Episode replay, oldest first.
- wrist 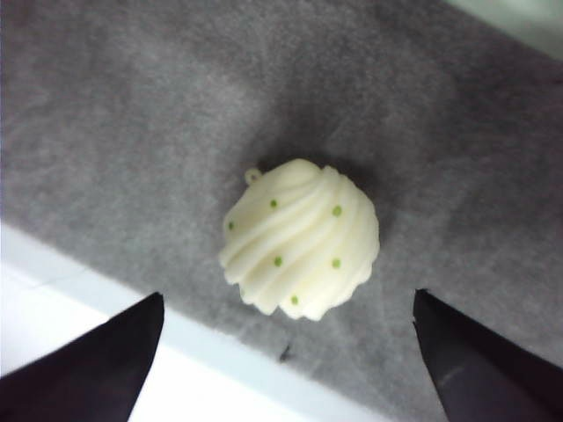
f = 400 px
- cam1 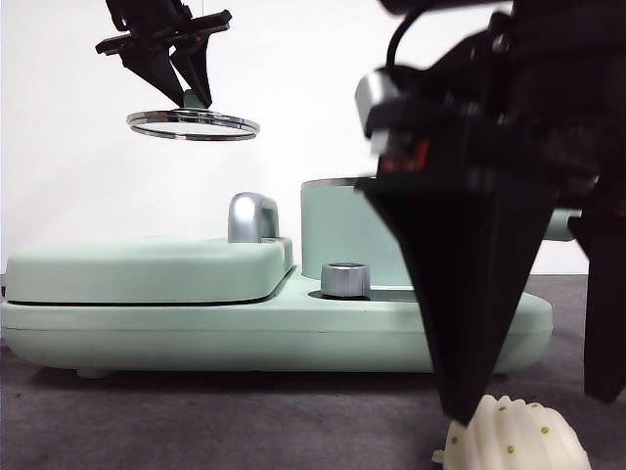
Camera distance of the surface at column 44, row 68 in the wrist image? 149 mm
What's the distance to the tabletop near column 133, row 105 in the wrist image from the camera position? 149 mm
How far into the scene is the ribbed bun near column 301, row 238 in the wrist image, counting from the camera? 129 mm
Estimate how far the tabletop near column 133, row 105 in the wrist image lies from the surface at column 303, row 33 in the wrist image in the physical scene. 68 mm
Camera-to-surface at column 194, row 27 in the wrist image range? 139 mm
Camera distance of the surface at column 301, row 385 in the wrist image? 176 mm
